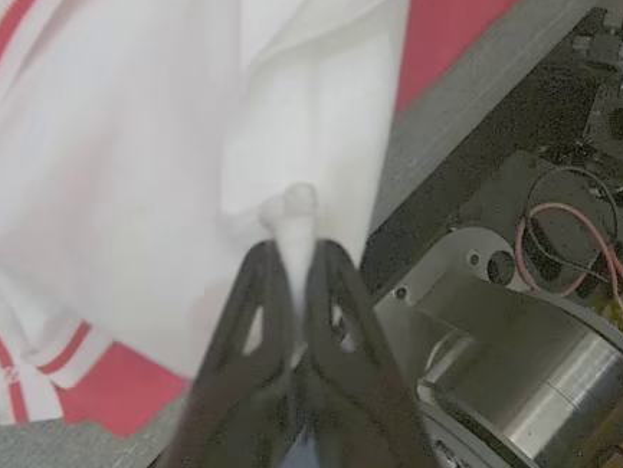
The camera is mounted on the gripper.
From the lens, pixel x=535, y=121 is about 54.2 centimeters away.
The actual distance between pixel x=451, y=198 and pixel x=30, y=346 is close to 38.6 centimeters.
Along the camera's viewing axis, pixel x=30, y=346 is 17.7 centimeters out.
